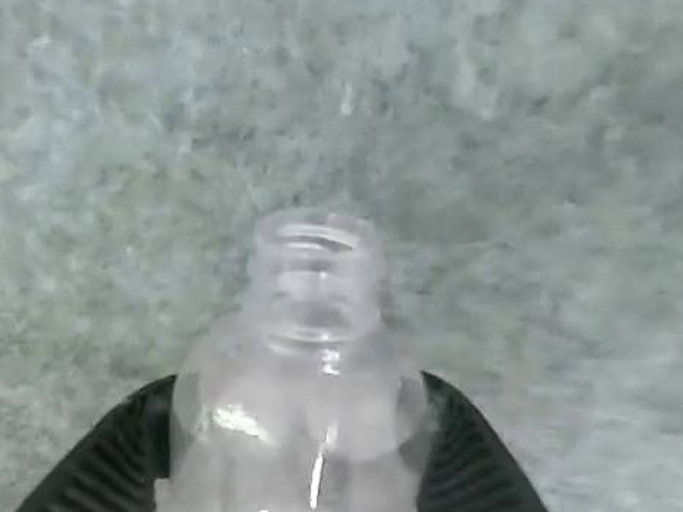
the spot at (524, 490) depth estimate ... 9.8 cm
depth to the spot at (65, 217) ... 13.5 cm
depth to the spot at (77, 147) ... 13.1 cm
